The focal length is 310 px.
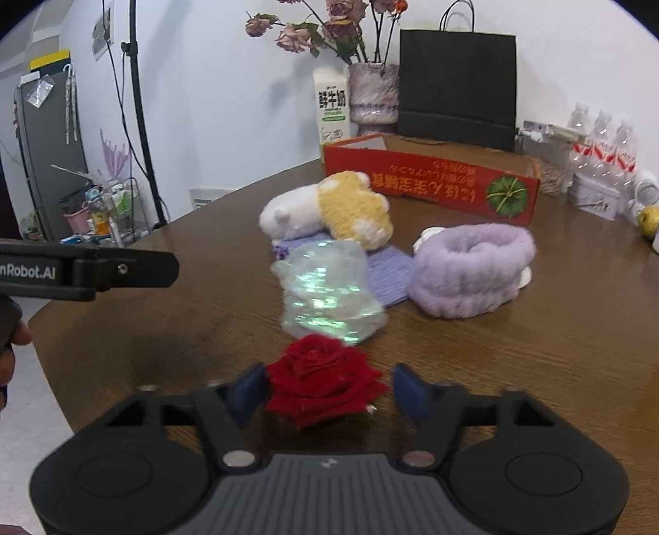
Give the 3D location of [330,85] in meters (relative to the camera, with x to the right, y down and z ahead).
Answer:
(-0.002, -0.462, 0.552)

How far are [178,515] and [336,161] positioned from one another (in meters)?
0.48

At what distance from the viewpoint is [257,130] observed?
89.6 centimetres

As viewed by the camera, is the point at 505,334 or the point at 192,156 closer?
the point at 505,334

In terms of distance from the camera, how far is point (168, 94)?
0.97 metres

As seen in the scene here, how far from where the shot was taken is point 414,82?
50.8 cm

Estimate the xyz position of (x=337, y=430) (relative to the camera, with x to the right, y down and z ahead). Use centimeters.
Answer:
(0.3, 6.9, 14.8)

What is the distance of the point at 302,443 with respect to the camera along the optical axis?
142 mm

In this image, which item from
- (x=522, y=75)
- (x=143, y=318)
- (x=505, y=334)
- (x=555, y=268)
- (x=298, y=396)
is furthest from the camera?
(x=522, y=75)

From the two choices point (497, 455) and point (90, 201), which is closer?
point (497, 455)

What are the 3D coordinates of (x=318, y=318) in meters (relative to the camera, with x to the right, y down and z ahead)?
(-0.007, 0.012, 0.170)

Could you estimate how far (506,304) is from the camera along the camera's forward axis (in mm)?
219

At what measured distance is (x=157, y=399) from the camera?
0.252ft

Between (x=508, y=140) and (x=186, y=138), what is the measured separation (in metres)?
1.20

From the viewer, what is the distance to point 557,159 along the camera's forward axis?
43.7 cm

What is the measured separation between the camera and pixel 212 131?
3.236 ft

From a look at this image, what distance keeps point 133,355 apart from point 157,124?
1431 millimetres

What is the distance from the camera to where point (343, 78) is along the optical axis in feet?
1.80

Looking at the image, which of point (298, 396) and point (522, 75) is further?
point (522, 75)

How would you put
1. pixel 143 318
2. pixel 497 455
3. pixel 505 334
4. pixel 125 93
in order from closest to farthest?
1. pixel 497 455
2. pixel 505 334
3. pixel 143 318
4. pixel 125 93

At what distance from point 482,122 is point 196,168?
3.663 ft

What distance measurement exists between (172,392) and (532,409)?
0.19m

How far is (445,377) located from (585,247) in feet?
1.08
